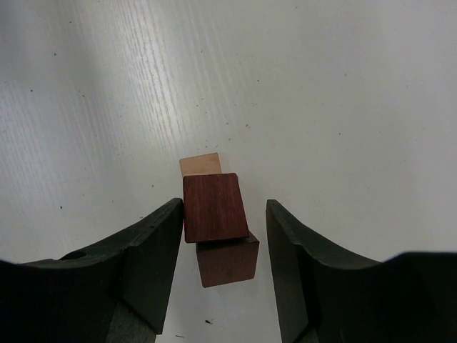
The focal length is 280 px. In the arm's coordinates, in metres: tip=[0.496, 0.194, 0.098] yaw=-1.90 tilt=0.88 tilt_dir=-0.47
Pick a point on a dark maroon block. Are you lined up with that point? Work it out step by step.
Dark maroon block: pixel (213, 207)
Spot straight below the gripper: (223, 205)
Offset right in the image ≈ -0.006 m
Offset up in the image ≈ 0.000 m
Image right, in the arm's axes = (cos(yaw), sin(yaw)) = (cos(-1.90), sin(-1.90)) = (-0.323, -0.946)
Image up, in the arm's axes = (-sin(yaw), cos(yaw)) = (0.946, -0.323)
Move = offset right × image right + offset up × image up = -0.006 × (-0.323, -0.946) + 0.000 × (0.946, -0.323) = (0.002, 0.006) m
Target = tip + move = (0.496, 0.194) + (0.002, 0.006) = (0.498, 0.200) m
Length of the move = √(0.002² + 0.006²) = 0.006 m
Lined up (within 0.02 m)? 0.006 < 0.02, so yes
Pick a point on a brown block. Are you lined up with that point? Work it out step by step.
Brown block: pixel (228, 263)
Spot straight below the gripper: (223, 205)
Offset right in the image ≈ 0.001 m
Offset up in the image ≈ -0.029 m
Image right, in the arm's axes = (cos(yaw), sin(yaw)) = (cos(-1.90), sin(-1.90)) = (-0.323, -0.946)
Image up, in the arm's axes = (-sin(yaw), cos(yaw)) = (0.946, -0.323)
Move = offset right × image right + offset up × image up = 0.001 × (-0.323, -0.946) + (-0.029) × (0.946, -0.323) = (-0.028, 0.008) m
Target = tip + move = (0.496, 0.194) + (-0.028, 0.008) = (0.468, 0.202) m
Length of the move = √((-0.028)² + 0.008²) = 0.029 m
Lined up (within 0.02 m)? 0.029 ≥ 0.02, so no
